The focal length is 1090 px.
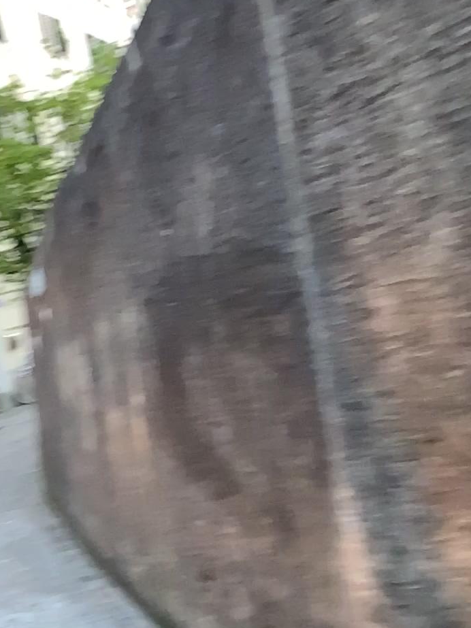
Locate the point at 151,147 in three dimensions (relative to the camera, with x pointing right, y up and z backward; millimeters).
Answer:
(-346, 688, -4453)

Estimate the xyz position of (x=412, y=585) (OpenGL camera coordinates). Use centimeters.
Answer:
(41, -63, -256)

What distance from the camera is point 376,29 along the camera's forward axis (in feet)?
8.13

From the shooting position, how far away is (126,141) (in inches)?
196

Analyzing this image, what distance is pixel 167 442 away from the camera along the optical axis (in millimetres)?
4743

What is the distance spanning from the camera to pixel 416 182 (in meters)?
2.40

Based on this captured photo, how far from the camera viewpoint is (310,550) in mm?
3127

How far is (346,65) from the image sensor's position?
8.55ft

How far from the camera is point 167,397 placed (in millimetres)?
4625

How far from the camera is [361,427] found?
8.86ft

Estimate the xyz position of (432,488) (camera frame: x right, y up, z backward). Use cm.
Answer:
(44, -39, -245)

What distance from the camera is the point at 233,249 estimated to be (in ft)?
11.4
